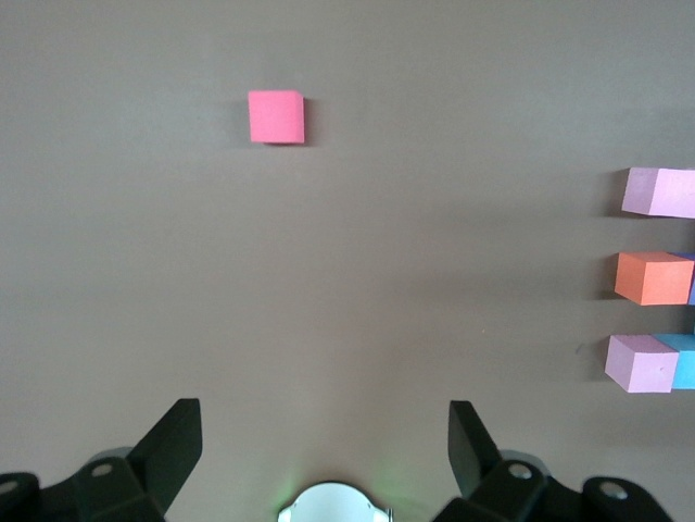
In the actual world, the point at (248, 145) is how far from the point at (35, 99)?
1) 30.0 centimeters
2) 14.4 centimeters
1
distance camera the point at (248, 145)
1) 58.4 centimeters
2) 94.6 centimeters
1
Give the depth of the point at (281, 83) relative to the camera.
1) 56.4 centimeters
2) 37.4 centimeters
1
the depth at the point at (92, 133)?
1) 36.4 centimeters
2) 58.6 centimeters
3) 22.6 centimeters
2
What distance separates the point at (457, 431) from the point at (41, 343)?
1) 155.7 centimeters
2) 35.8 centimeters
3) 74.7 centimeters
3
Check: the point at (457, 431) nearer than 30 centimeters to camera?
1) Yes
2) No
1
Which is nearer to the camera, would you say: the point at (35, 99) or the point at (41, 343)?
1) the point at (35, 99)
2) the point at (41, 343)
1
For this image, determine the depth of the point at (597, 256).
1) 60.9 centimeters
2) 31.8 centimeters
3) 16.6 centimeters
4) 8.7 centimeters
1
